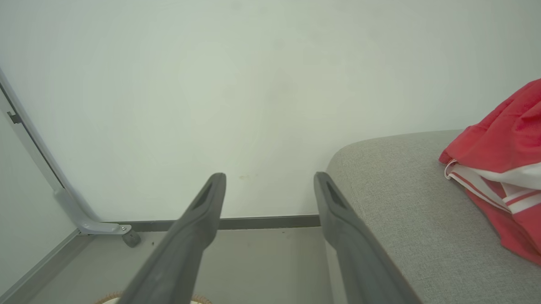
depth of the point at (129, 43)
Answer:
55 centimetres from the camera.
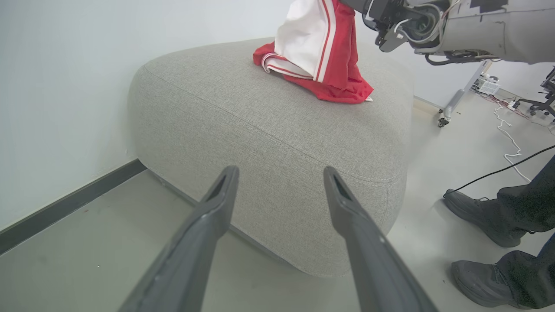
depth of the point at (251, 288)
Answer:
45 centimetres from the camera.
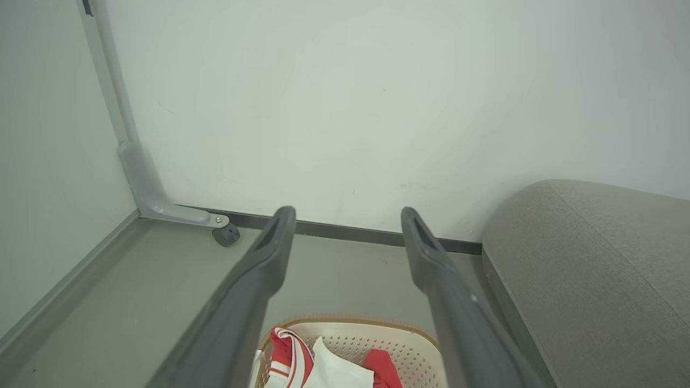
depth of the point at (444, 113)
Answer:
55 centimetres from the camera.
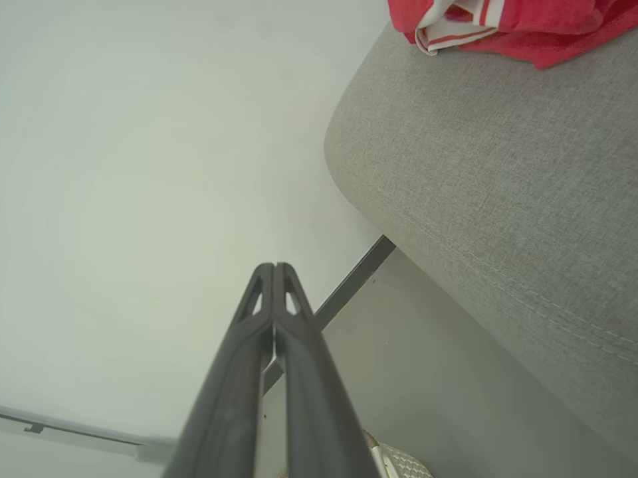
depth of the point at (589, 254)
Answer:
16 centimetres from the camera.
